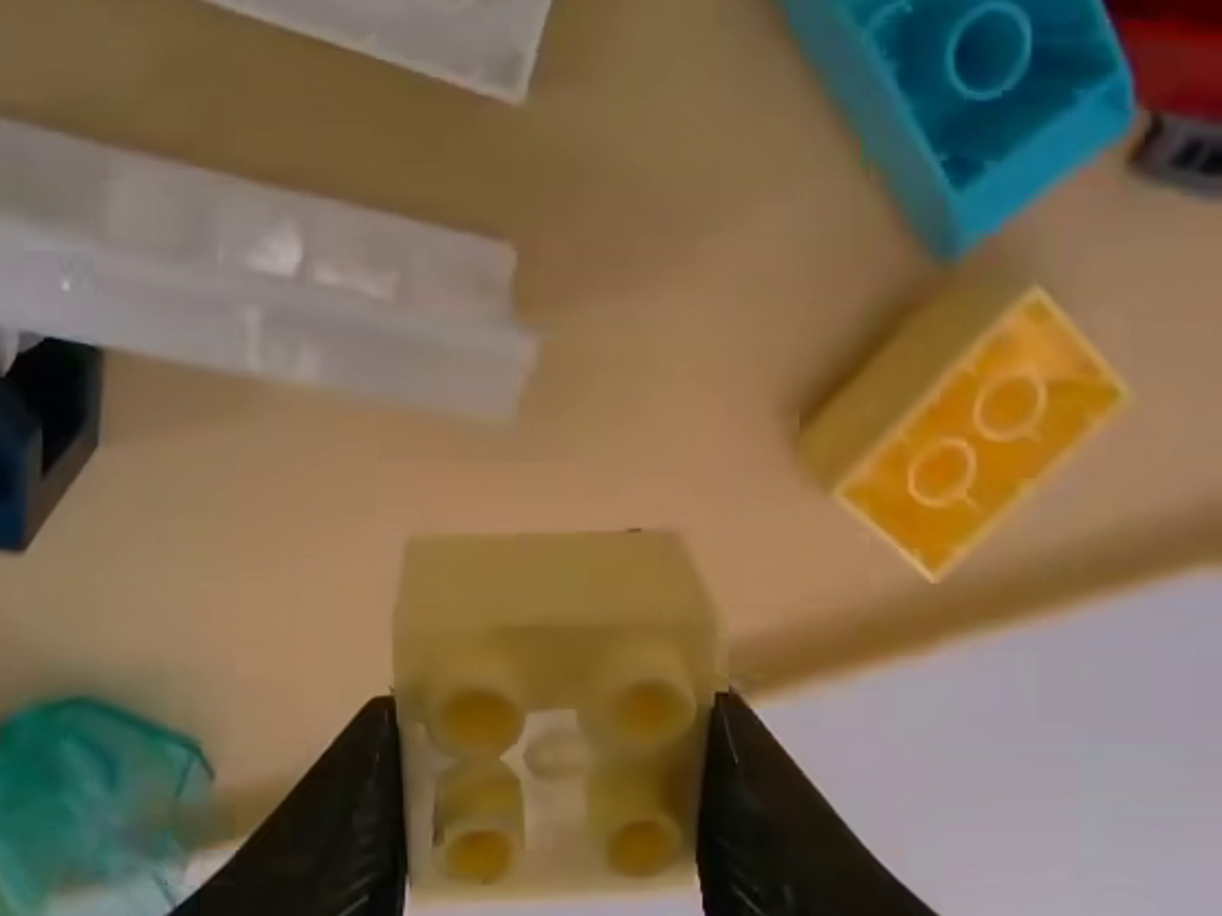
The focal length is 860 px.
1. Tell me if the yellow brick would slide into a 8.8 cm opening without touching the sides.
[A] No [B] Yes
[B] Yes
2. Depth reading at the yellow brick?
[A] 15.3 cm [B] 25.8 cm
[A] 15.3 cm
